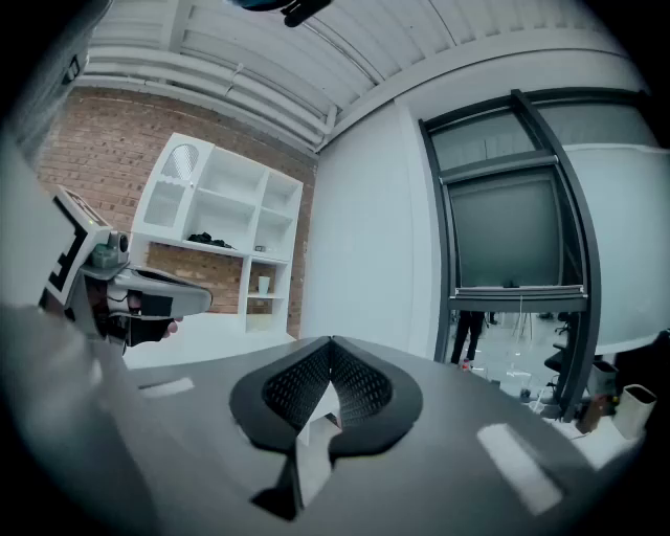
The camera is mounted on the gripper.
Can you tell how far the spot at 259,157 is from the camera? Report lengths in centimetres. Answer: ~127.8 centimetres
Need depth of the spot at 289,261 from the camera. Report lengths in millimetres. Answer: ~1121 millimetres
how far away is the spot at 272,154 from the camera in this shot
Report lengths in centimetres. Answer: ~137.1 centimetres
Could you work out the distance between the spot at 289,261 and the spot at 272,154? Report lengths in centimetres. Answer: ~116.6 centimetres
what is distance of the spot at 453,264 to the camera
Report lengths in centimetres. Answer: ~84.3 centimetres
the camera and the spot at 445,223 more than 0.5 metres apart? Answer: yes
